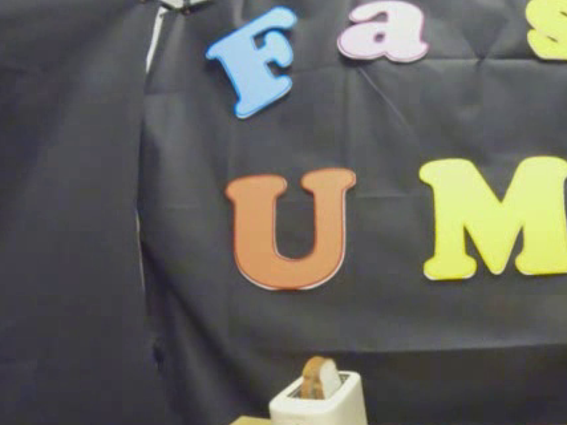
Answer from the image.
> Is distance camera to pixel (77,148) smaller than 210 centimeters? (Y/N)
Y
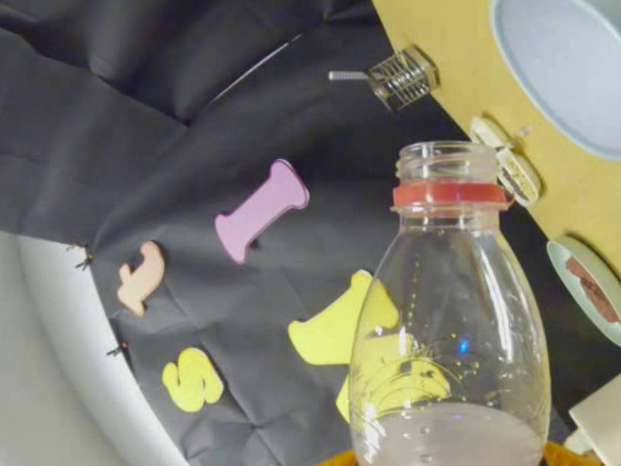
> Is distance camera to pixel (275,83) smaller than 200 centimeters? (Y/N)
Y
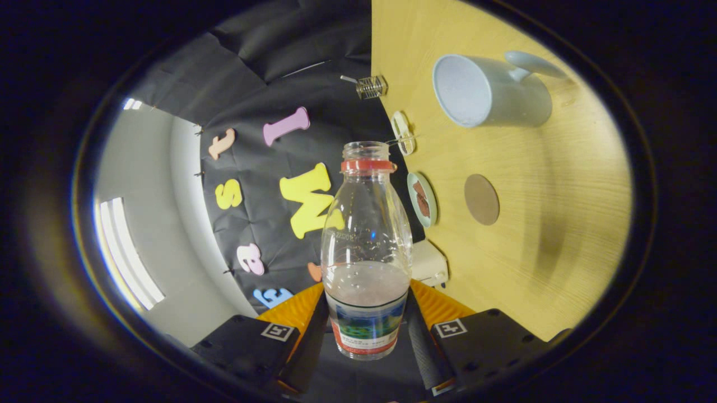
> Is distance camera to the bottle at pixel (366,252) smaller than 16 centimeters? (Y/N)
Y
